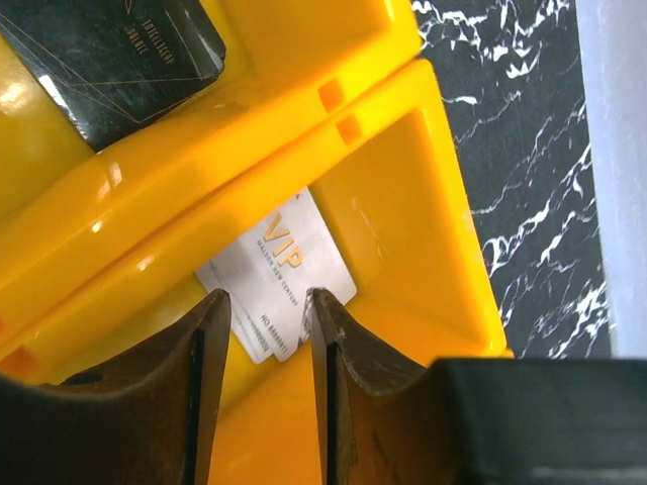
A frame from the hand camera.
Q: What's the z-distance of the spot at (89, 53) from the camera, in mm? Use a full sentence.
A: In camera coordinates, the spot at (89, 53) has a depth of 136 millimeters.
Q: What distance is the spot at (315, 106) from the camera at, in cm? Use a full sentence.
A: The camera sees the spot at (315, 106) at a depth of 10.5 centimeters.
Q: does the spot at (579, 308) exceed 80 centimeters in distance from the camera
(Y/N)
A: N
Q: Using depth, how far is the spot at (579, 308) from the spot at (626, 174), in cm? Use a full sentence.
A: As the crow flies, the spot at (579, 308) to the spot at (626, 174) is 11.7 centimeters.
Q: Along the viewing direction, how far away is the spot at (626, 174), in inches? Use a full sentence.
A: The range from the camera to the spot at (626, 174) is 14.5 inches.
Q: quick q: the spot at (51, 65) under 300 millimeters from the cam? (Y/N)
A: Y
